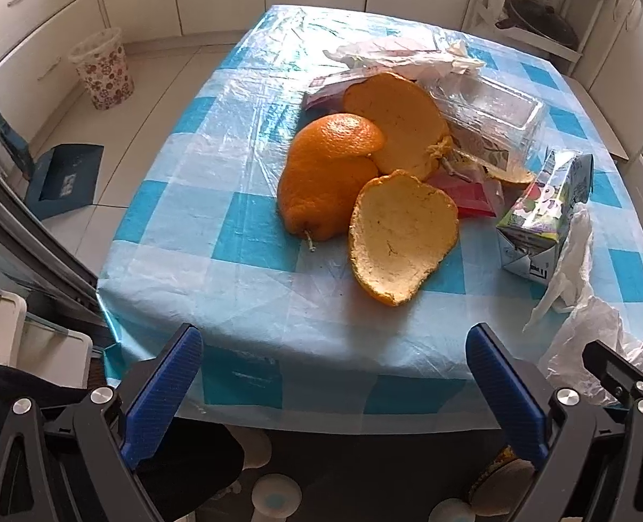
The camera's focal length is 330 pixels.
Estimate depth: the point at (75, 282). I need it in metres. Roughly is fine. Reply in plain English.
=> The z-distance from the camera to the point at (75, 282) is 0.49 m.
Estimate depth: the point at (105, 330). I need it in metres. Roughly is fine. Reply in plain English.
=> The z-distance from the camera to the point at (105, 330) is 0.59 m.
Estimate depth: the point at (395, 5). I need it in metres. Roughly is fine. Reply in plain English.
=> The z-distance from the camera to the point at (395, 5) is 0.86 m.
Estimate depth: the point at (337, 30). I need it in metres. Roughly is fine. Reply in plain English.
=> The z-distance from the camera to the point at (337, 30) is 0.36 m.
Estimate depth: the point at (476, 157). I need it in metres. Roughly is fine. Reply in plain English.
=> The z-distance from the camera to the point at (476, 157) is 0.23 m.
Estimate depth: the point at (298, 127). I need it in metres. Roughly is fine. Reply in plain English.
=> The z-distance from the camera to the point at (298, 127) is 0.27 m.
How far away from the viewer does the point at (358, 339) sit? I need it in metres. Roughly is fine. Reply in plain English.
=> The camera depth at the point at (358, 339) is 0.18 m.
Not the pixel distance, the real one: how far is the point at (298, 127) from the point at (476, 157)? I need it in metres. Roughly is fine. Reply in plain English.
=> From the point at (298, 127) to the point at (476, 157) it is 0.15 m.
